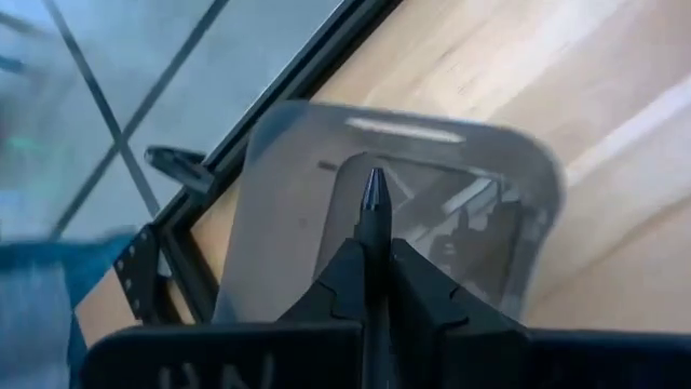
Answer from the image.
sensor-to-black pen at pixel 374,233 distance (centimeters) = 9.7
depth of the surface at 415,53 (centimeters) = 22.6
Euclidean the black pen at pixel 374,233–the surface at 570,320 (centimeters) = 14.9
